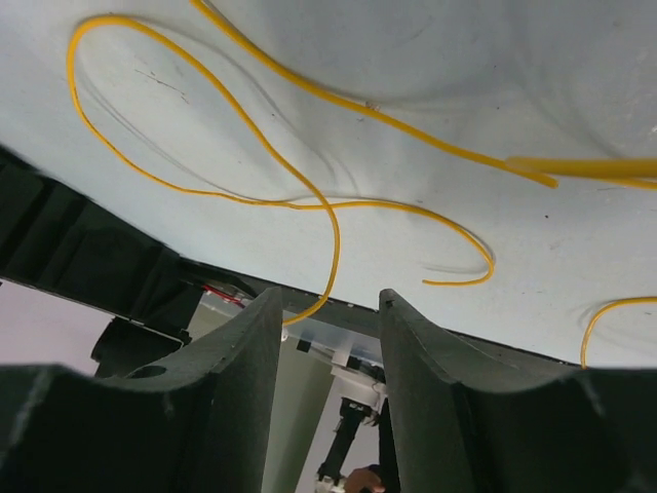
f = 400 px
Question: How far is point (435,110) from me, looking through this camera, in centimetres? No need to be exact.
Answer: About 10 cm

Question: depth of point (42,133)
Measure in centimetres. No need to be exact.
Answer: About 21 cm

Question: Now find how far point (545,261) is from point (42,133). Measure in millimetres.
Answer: About 249 mm

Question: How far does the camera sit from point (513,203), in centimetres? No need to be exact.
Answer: About 12 cm

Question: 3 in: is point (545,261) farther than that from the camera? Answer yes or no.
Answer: Yes

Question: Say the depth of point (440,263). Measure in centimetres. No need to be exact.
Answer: About 19 cm

